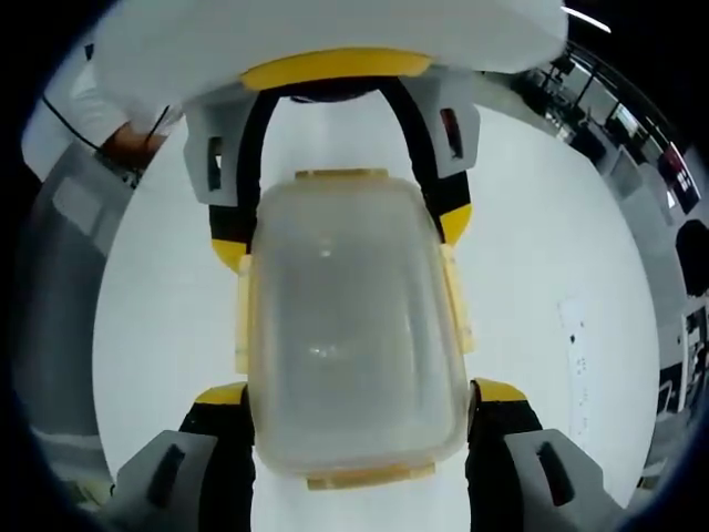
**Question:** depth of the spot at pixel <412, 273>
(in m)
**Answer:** Roughly 0.160 metres

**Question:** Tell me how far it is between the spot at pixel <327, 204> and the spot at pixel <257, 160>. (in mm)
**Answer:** Roughly 84 millimetres

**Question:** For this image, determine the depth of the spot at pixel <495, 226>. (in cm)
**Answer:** Roughly 23.5 centimetres

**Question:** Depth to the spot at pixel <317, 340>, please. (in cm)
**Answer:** Roughly 14.5 centimetres

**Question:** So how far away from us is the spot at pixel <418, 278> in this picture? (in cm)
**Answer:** Roughly 15.8 centimetres

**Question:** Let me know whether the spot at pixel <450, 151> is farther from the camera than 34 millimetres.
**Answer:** Yep

